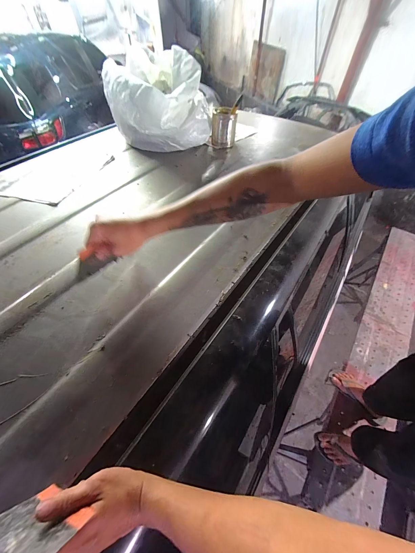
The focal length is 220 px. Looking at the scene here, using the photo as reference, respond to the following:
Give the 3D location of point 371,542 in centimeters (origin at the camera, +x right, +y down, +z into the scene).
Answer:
(11.6, 18.9, 15.3)

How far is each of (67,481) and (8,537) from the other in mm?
77

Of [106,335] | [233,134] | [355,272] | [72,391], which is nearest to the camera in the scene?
[72,391]

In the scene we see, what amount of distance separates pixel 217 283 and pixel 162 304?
0.13m

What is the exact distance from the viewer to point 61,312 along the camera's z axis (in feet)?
1.38

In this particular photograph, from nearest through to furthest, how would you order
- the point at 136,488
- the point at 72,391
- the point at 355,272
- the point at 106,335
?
1. the point at 136,488
2. the point at 72,391
3. the point at 106,335
4. the point at 355,272

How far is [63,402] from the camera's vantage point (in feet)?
1.12

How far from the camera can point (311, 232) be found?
2.063ft

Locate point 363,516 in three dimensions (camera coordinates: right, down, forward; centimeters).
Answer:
(58.5, 89.8, 80.6)

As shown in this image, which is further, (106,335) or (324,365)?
(324,365)

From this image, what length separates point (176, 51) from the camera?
2.372 feet

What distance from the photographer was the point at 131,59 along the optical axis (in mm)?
788

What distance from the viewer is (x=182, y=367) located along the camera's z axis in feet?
1.28

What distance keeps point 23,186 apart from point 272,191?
30.23 inches

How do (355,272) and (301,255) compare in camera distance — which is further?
(355,272)

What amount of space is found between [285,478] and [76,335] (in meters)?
1.94

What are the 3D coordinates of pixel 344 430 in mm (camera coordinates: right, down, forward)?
(595, 672, 938)

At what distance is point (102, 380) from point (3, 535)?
17.1 centimetres

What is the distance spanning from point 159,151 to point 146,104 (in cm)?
17.3

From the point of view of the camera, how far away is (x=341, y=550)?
152 millimetres

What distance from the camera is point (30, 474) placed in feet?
0.96

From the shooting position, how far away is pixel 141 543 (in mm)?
291

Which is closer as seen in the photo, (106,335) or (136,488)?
(136,488)
